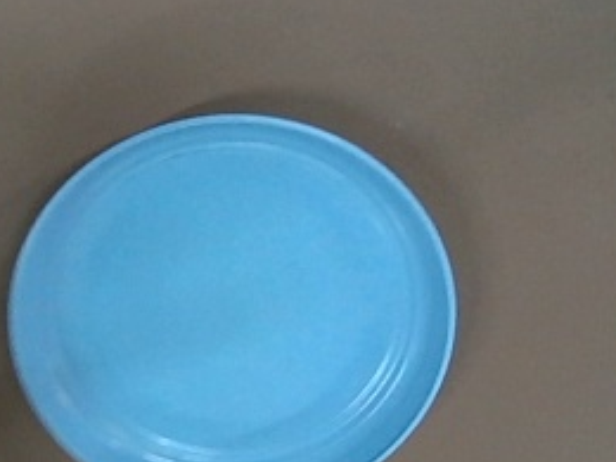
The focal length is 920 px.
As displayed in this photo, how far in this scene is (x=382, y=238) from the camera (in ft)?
1.350

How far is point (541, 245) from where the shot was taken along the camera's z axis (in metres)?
0.436

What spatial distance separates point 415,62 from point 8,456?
273 mm

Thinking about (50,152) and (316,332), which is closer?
(50,152)

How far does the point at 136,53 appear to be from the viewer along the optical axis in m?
0.386

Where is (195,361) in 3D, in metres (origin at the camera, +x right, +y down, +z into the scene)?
(-0.054, 0.061, 0.427)

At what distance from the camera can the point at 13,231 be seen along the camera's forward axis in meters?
0.406

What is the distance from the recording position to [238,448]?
0.446m

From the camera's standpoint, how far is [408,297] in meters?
0.421

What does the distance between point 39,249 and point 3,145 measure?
0.048 meters

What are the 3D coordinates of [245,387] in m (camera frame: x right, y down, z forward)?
(-0.031, 0.075, 0.435)

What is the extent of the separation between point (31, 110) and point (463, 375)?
23.8 centimetres

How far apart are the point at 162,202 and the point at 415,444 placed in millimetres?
181

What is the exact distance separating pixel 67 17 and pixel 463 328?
0.750 ft

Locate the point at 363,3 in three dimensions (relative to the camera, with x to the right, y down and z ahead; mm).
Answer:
(21, -92, 390)

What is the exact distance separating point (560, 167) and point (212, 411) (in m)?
0.192

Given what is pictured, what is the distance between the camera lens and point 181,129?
381 mm

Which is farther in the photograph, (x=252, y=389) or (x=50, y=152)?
(x=252, y=389)

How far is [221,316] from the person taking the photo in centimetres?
42.1

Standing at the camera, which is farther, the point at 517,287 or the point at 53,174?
the point at 517,287

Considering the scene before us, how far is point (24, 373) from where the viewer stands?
1.332ft
